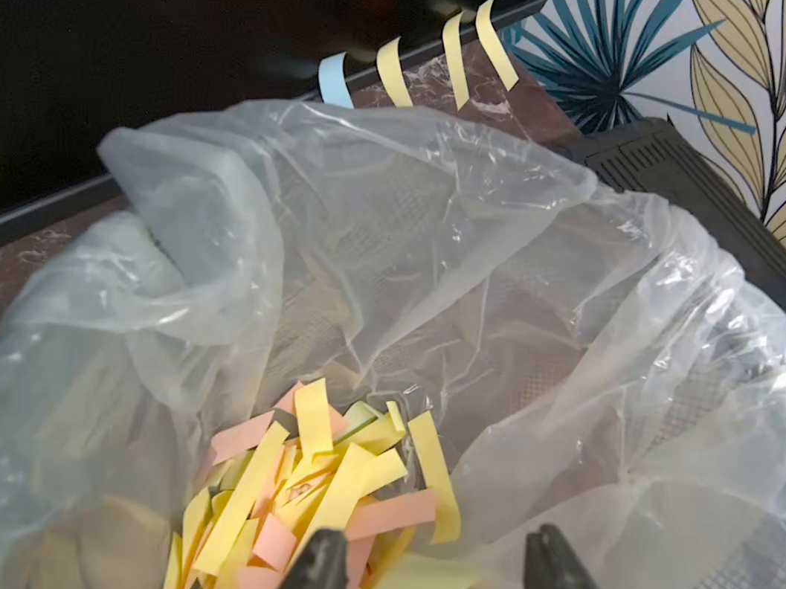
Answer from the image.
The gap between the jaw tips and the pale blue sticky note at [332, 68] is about 260 millimetres.
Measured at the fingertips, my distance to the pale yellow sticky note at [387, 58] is 300 millimetres.
